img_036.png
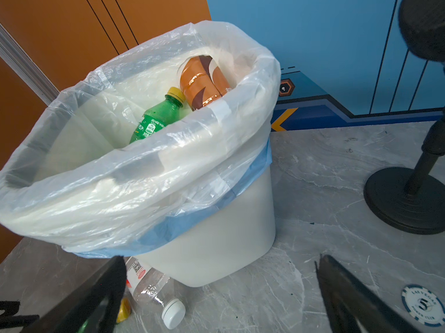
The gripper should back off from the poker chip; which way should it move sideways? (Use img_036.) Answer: Left.
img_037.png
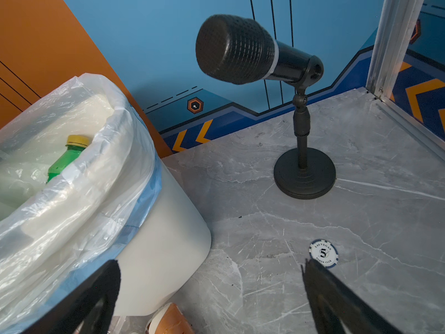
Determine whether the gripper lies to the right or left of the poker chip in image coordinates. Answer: Left.
